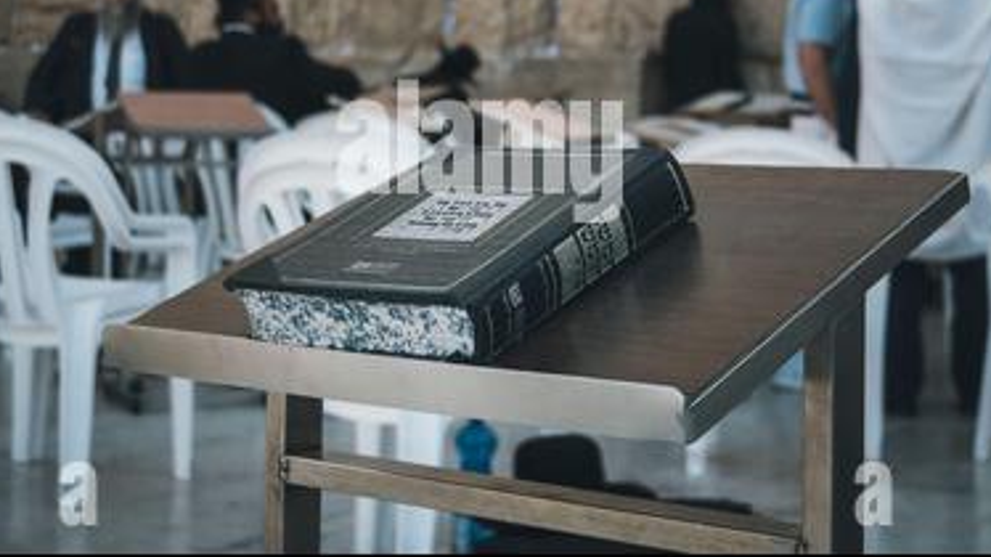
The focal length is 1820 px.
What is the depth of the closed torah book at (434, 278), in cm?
148.5
